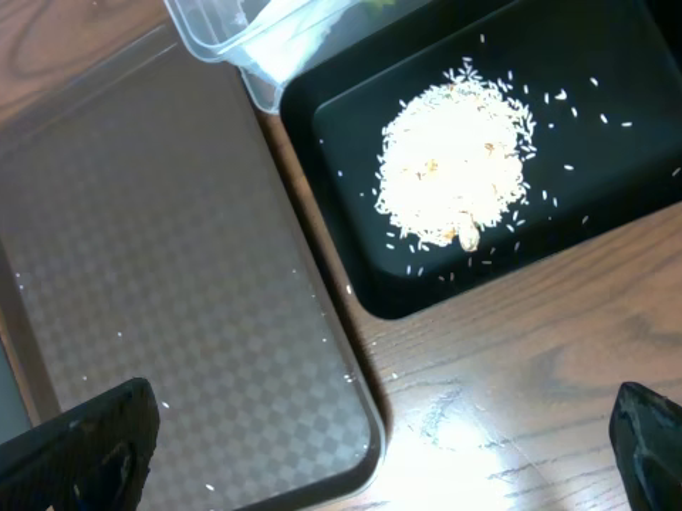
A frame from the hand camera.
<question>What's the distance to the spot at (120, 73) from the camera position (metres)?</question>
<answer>Around 0.419 metres.</answer>
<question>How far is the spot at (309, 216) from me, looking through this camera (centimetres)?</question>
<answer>Around 37.2 centimetres.</answer>
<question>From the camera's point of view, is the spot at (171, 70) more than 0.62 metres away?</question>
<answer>No.</answer>
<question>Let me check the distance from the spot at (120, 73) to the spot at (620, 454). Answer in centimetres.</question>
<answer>Around 46.1 centimetres.</answer>
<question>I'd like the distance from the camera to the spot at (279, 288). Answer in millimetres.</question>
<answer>Around 377 millimetres.</answer>
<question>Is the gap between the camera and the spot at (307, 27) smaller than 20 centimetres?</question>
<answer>No.</answer>
